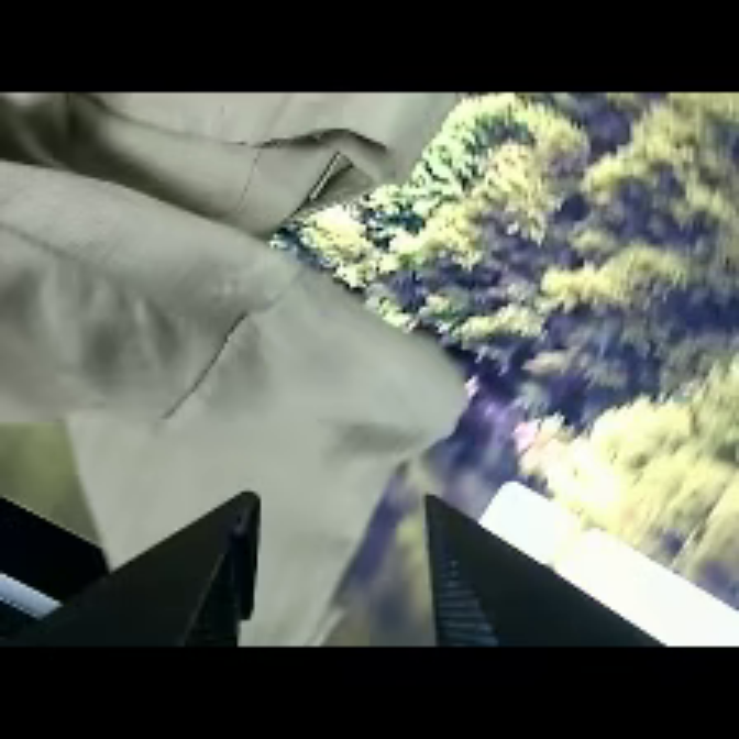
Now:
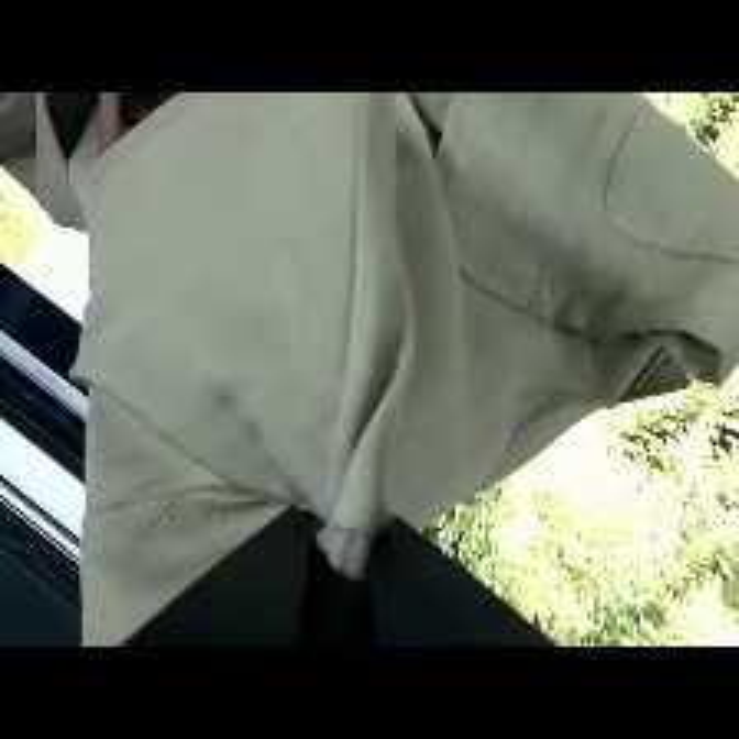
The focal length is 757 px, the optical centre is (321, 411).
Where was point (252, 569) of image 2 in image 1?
on the gripper
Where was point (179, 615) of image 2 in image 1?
on the gripper
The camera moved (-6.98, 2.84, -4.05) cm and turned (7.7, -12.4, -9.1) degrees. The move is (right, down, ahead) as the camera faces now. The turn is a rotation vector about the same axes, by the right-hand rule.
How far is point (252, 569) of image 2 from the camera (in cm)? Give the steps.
In image 1: it moves with the camera, so can't triangulate
Depth ~ 14.3 cm
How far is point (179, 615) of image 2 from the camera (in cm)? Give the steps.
In image 1: it moves with the camera, so can't triangulate
Depth ~ 12.8 cm
